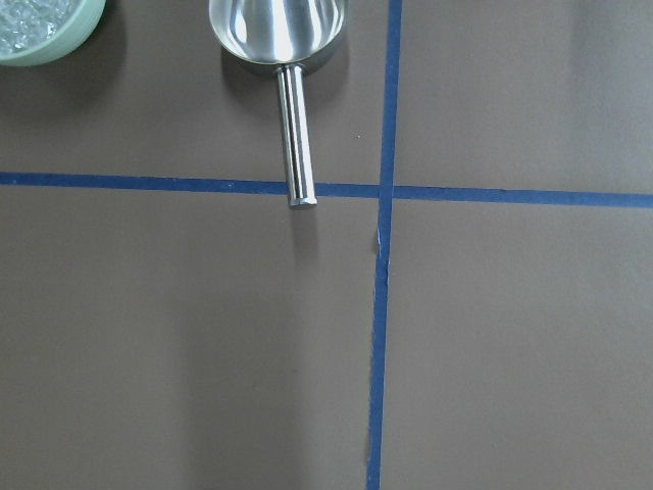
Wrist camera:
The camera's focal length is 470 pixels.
How far back from the lens is the spot at 466,422 in cm?
35.2 cm.
Depth to the spot at 611,146, please. [cm]
35.0 cm.
Estimate depth: the spot at 272,149. [cm]
35.9 cm.
How far apart are the spot at 120,61 and the spot at 466,422 in real space, point to point in cm?
38.0 cm.
Is the spot at 385,441 more than 80 cm from where the picture was taken? Write 1 for yes and 0 for no.
0
How far apart, point to point, are the spot at 611,146 and the spot at 548,290 in cm?
11.7 cm.
What's the distance between the spot at 385,441 and the spot at 272,149 in cm?
23.6 cm.
How much distance separates the camera from the spot at 548,290 in cm?
35.1 cm.
